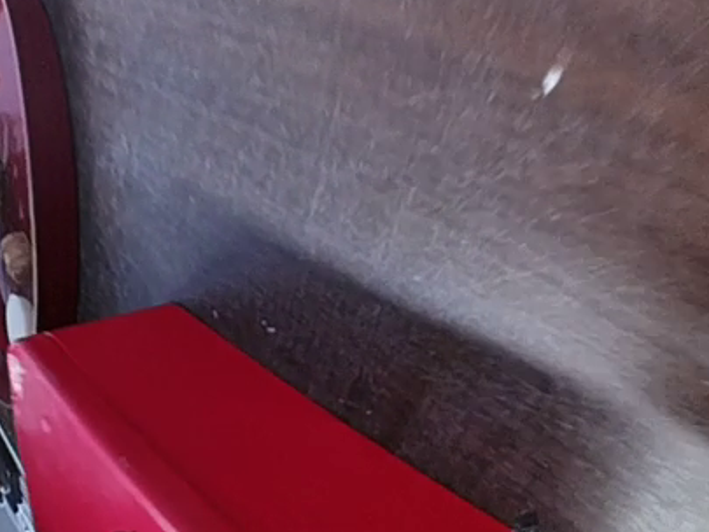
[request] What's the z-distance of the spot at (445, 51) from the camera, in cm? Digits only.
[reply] 12.8
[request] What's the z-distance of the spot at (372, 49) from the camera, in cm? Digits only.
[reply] 14.1
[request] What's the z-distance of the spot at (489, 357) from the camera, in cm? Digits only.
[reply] 13.4
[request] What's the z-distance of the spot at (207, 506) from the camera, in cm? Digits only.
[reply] 12.8
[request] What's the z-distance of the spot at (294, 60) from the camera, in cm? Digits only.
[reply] 15.8
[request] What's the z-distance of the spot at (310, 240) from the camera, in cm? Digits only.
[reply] 16.5
